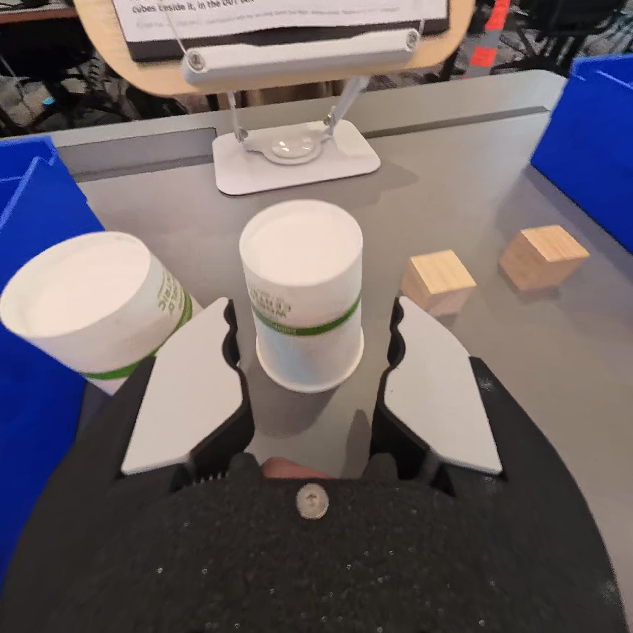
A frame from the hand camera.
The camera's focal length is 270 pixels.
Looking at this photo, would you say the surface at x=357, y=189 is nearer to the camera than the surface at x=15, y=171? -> no
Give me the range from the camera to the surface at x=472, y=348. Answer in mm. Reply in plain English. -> About 217 mm.
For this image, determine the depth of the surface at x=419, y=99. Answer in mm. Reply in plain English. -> It's 491 mm away.
